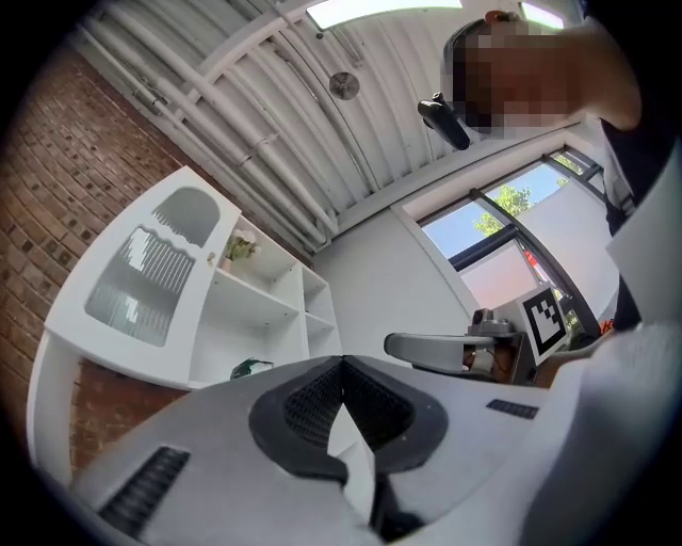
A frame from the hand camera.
Prompt: In this image, which is closer: the small potted plant seen at x=238, y=250 or the point at x=391, y=151?
Response: Looking at the small potted plant seen at x=238, y=250 and the point at x=391, y=151, the camera sits closer to the small potted plant seen at x=238, y=250.

Prompt: Distance of the point at x=323, y=177 from the lens (cm)? Round it.
Response: The distance from the camera to the point at x=323, y=177 comes out to 164 cm.

Prompt: What's the range from the camera to the point at x=470, y=294 (cm)? Round it.
Response: The point at x=470, y=294 lies at roughly 96 cm from the camera.

Prompt: camera to the point at x=484, y=235 distance pls
(in cm) Round it.
Response: Seen from the camera, the point at x=484, y=235 lies at a depth of 137 cm.

Prompt: Please compute the straight-line distance between the small potted plant seen at x=238, y=250 and the point at x=210, y=157. (in cm) Round it.
Response: The point at x=210, y=157 lies at a distance from the small potted plant seen at x=238, y=250 of about 104 cm.

Prompt: What's the range from the camera to the point at x=210, y=157 (cm)? Round it.
Response: The range from the camera to the point at x=210, y=157 is 89 cm.

Prompt: What is the Euclidean distance between the point at x=484, y=235 and the point at x=470, y=294 (cm)? Round it.
Response: The point at x=484, y=235 and the point at x=470, y=294 are 92 cm apart.

